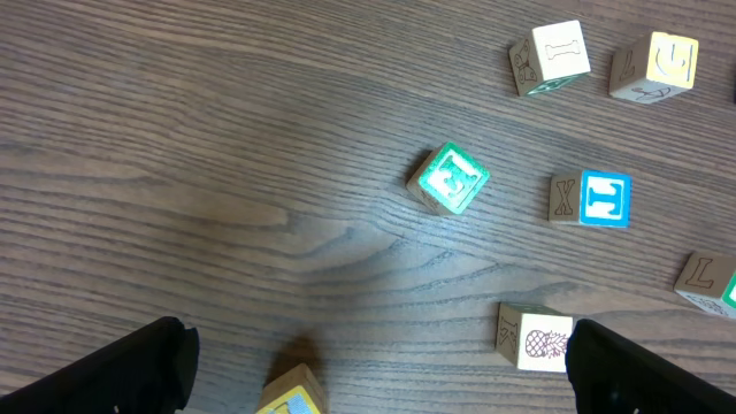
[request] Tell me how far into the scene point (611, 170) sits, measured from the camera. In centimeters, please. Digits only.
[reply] 24.5
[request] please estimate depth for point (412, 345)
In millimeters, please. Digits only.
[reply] 226
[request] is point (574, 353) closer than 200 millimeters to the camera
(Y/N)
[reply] Y
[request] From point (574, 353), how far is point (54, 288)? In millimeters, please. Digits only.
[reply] 254
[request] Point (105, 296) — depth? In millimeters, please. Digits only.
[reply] 209
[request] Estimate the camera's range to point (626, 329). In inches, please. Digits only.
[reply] 9.5
